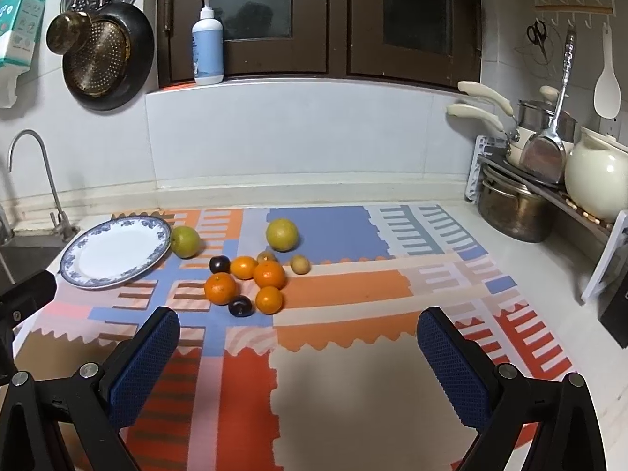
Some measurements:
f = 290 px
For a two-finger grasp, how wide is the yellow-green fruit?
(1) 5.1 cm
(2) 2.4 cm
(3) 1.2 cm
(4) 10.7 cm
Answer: (1) 5.1 cm
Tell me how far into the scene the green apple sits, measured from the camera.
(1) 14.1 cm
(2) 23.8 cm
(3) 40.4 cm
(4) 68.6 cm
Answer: (3) 40.4 cm
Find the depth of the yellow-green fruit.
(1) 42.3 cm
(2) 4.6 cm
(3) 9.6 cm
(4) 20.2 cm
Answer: (1) 42.3 cm
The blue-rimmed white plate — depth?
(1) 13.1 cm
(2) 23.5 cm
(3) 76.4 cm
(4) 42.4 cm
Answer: (4) 42.4 cm
